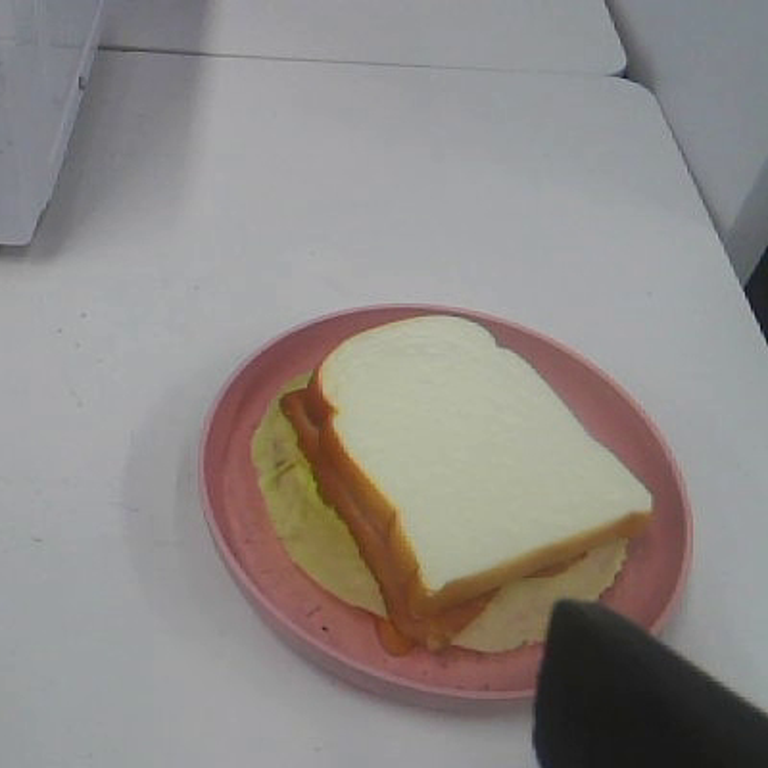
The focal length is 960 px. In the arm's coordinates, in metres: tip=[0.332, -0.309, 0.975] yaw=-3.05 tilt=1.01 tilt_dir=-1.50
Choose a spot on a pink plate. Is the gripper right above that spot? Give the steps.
Pink plate: pixel (250, 504)
Spot straight below the gripper: below the image
Offset right in the image ≈ 0.017 m
Offset up in the image ≈ 0.174 m
Image right, in the arm's axes = (cos(yaw), sin(yaw)) = (cos(-3.05), sin(-3.05)) = (-0.996, -0.091)
Image up, in the arm's axes = (-sin(yaw), cos(yaw)) = (0.091, -0.996)
Move = offset right · image right + offset up · image up = 0.017 · (-0.996, -0.091) + 0.174 · (0.091, -0.996) = (-0.001, -0.175) m
Target = tip + move = (0.332, -0.309) + (-0.001, -0.175) = (0.331, -0.484) m
Distance to move = √((-0.001)² + (-0.175)²) = 0.175 m
Lined up (within 0.02 m)? 0.175 ≥ 0.02, so no
